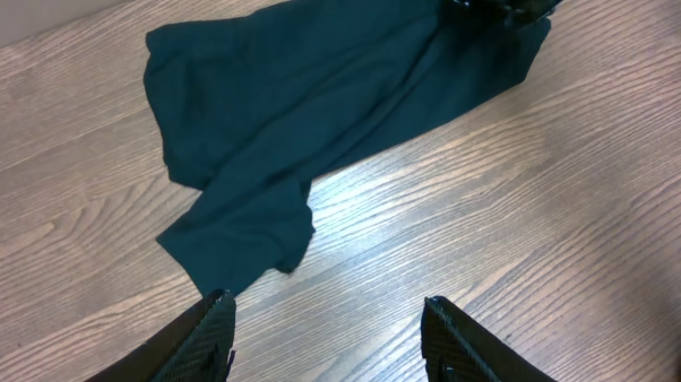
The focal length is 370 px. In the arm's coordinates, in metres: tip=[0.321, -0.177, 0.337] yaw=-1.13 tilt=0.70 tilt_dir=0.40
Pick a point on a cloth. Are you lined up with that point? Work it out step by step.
Cloth: pixel (293, 87)
Spot straight below the gripper: (317, 279)
Gap right in the image ≈ -0.037 m
Gap up in the image ≈ 0.241 m
Image right, in the arm's axes = (cos(yaw), sin(yaw)) = (cos(-1.13), sin(-1.13)) = (0.427, -0.904)
Image up, in the arm's axes = (-sin(yaw), cos(yaw)) = (0.904, 0.427)
Move = gap right · image right + gap up · image up = -0.037 · (0.427, -0.904) + 0.241 · (0.904, 0.427) = (0.202, 0.136) m
Target = tip + move = (0.321, -0.177) + (0.202, 0.136) = (0.523, -0.041) m
Distance to move = √(0.202² + 0.136²) = 0.244 m
Lined up (within 0.02 m)? 0.244 ≥ 0.02, so no
